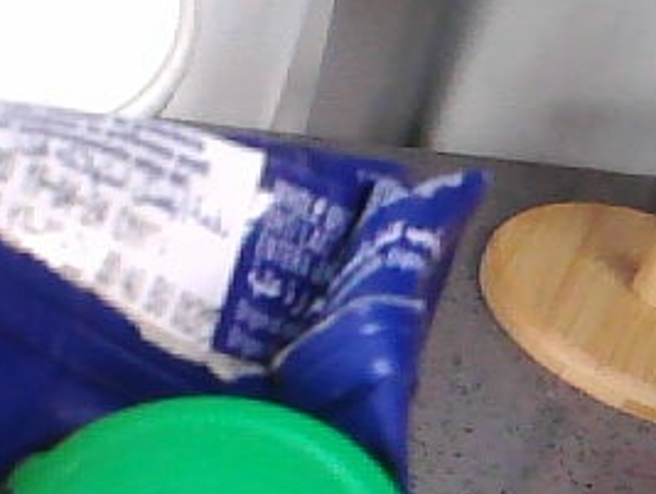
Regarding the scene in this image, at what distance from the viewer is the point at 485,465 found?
1.294ft

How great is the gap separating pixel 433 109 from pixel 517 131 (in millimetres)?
40

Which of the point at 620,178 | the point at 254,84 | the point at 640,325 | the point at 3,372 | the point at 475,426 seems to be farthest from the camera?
the point at 620,178

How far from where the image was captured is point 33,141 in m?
0.090

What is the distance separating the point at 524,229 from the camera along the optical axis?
501 mm

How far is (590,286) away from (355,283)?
0.393 meters

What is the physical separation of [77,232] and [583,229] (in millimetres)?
436

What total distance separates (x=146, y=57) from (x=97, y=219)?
18.9cm

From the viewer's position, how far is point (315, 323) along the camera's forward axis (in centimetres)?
9.6

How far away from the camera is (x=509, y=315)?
0.453 meters

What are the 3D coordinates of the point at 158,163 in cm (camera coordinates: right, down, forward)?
(-1.3, -0.7, 9.3)

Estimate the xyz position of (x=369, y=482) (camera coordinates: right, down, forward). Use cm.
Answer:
(0.3, 1.6, 8.2)

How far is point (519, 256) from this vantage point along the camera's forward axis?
482 millimetres

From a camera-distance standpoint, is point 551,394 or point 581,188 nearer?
point 551,394

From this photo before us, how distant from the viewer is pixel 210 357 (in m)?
0.094

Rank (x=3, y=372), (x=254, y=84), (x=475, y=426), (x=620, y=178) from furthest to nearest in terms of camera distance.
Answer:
1. (x=620, y=178)
2. (x=254, y=84)
3. (x=475, y=426)
4. (x=3, y=372)

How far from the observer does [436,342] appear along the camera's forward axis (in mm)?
444

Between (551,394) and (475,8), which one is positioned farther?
(475,8)

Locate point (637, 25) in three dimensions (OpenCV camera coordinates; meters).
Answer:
(0.131, -0.095, 0.542)

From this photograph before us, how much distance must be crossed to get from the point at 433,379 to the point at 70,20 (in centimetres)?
20.8

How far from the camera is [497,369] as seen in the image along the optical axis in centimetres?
43.8

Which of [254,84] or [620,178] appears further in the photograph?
[620,178]
